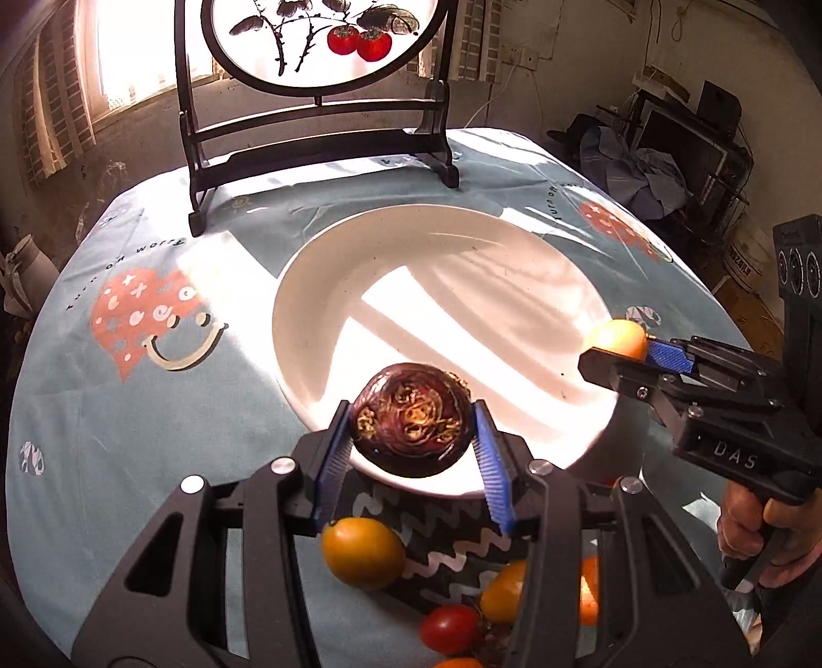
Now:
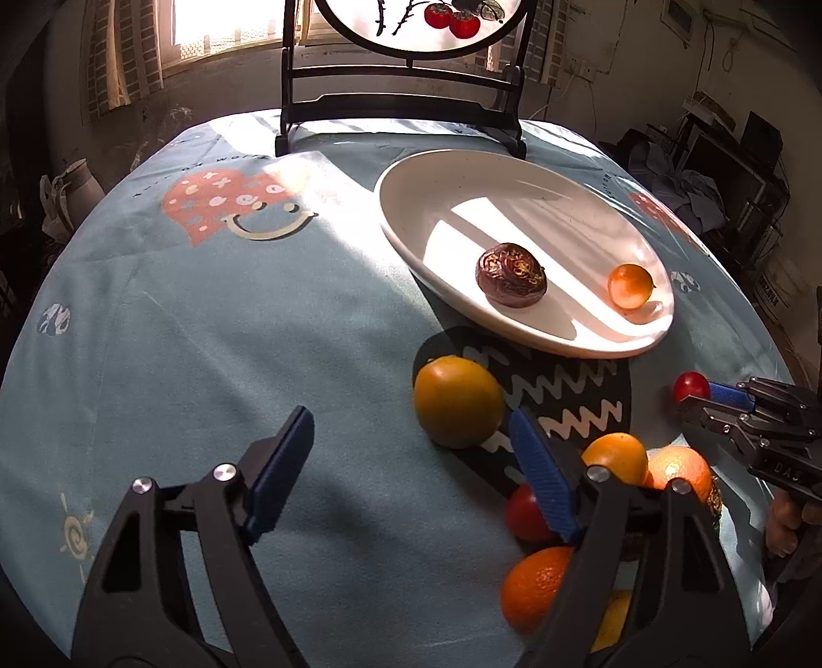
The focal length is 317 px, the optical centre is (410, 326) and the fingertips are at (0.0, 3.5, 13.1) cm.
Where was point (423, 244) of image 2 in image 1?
[327, 361]
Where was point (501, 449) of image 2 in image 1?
[416, 575]
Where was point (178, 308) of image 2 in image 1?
[123, 457]
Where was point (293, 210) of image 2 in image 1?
[204, 323]
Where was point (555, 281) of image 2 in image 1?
[480, 378]
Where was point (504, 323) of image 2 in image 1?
[402, 486]
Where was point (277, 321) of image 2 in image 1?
[203, 473]
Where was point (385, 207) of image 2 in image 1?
[283, 322]
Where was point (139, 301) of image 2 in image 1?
[92, 446]
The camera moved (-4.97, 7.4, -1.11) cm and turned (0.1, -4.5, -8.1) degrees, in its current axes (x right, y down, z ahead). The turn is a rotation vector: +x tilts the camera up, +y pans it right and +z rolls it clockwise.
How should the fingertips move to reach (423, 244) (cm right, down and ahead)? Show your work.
Match in image 1: (327, 361)
Lens distortion: small
Corrected for the turn = (327, 361) rotated by (-0.1, 4.5, 8.1) degrees = (349, 351)
Shift in y = 351 - 244 = 107 px
Pixels from centre = 351 - 326 = 25 px
Depth = (focal length * move down - pixels from centre * move ahead) / shift = (317 * 7.4 - 25 * (-1.11)) / 107 = (2345.8 - (-27.75)) / 107 = 2373.55 / 107 = 22.2 cm
Right of the camera = (x - centre x) * depth / focal length = (423 - 410) * 22.2 / 317 = 0.9 cm
Down from the camera = (y - centre y) * depth / focal length = (244 - 326) * 22.2 / 317 = -5.7 cm
Offset = (right, down, depth) - fingertips = (0.9, -5.7, 22.2) - (0.0, 3.5, 13.1) = (0.9, -9.2, 9.1) cm
If I closed now, would that point be between the fingertips? no
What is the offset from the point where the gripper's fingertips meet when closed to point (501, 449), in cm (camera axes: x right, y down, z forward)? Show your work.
Match in image 1: (416, 575)
Lens distortion: too large to triangulate
Depth ~ 14.1 cm
Right of the camera ~ 4.4 cm
Down from the camera ~ 6.0 cm
Offset = (right, down, depth) - fingertips = (4.4, 6.0, 14.1) - (0.0, 3.5, 13.1) = (4.4, 2.5, 1.0) cm
If I closed now, would that point be between the fingertips? no
